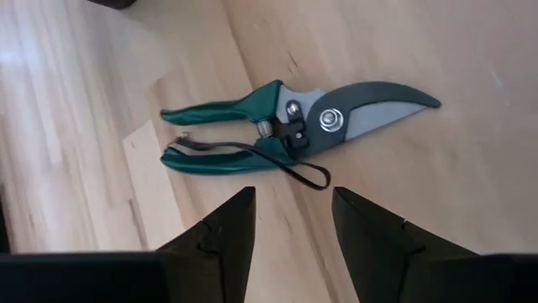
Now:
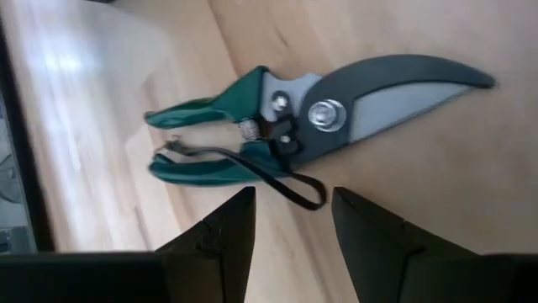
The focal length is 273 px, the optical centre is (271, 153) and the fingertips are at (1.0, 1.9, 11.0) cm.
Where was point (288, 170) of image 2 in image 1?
[296, 160]
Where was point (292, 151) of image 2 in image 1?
[303, 144]
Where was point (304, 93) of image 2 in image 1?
[313, 103]
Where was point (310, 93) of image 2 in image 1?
[317, 103]
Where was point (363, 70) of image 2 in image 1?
[358, 89]
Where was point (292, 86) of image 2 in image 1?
[304, 97]
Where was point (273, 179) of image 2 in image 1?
[285, 167]
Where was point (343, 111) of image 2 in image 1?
[341, 117]
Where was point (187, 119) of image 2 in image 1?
[208, 117]
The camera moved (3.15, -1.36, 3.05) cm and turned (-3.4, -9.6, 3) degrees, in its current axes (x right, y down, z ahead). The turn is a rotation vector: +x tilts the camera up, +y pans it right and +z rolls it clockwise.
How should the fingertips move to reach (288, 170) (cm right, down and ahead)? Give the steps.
Match in image 1: (296, 160)
Lens distortion: small
With the camera's turn undone = (296, 160) rotated by (3.4, 9.6, -3) degrees = (343, 141)
Shift in x = 343 − 288 = 55 px
Pixels from centre = 343 − 271 = 72 px
Depth = (focal length × move right − pixels from centre × move ahead) / shift = (273 × 3.15 − 72 × 3.05) / 55 = (859.95 − 219.6) / 55 = 640.35 / 55 = 11.6 cm
Right of the camera = (x − centre x) × depth / focal length = (288 − 271) × 11.6 / 273 = 0.7 cm
Down from the camera = (y − centre y) × depth / focal length = (170 − 153) × 11.6 / 273 = 0.7 cm
From the fingertips = (right, down, depth) − fingertips = (0.7, 0.7, 11.6) − (1.0, 1.9, 11.0) = (-0.3, -1.2, 0.6) cm
Would closing now pinch that exact spot? maybe
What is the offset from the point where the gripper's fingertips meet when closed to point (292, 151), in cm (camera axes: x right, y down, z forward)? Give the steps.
Match in image 1: (303, 144)
Lens distortion: small
With the camera's turn undone = (303, 144) rotated by (3.4, 9.6, -3) degrees = (350, 124)
Shift in x = 350 − 292 = 58 px
Pixels from centre = 350 − 271 = 79 px
Depth = (focal length × move right − pixels from centre × move ahead) / shift = (273 × 3.15 − 79 × 3.05) / 58 = (859.95 − 240.95) / 58 = 619 / 58 = 10.7 cm
Right of the camera = (x − centre x) × depth / focal length = (292 − 271) × 10.7 / 273 = 0.8 cm
Down from the camera = (y − centre y) × depth / focal length = (151 − 153) × 10.7 / 273 = -0.1 cm
From the fingertips = (right, down, depth) − fingertips = (0.8, -0.1, 10.7) − (1.0, 1.9, 11.0) = (-0.2, -2.0, -0.3) cm
Would closing now pinch that exact spot? no
